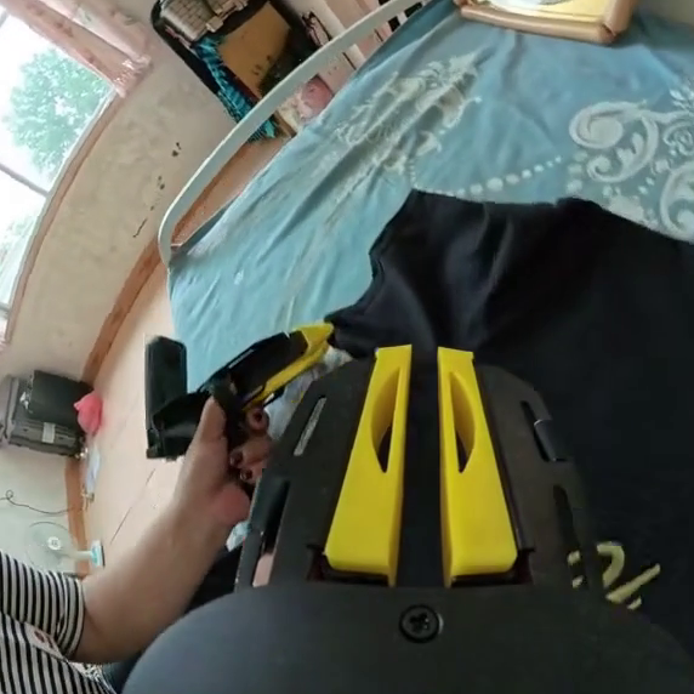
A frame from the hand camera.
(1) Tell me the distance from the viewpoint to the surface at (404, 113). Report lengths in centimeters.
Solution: Close to 49.4 cm.
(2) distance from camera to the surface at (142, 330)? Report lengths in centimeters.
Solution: 269.3 cm.
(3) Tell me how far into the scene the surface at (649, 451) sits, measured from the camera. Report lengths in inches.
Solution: Close to 7.1 in.
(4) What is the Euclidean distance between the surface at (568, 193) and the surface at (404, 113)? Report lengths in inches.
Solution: About 13.3 in apart.
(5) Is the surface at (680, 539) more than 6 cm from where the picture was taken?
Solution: yep
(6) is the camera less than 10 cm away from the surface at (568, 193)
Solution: nope
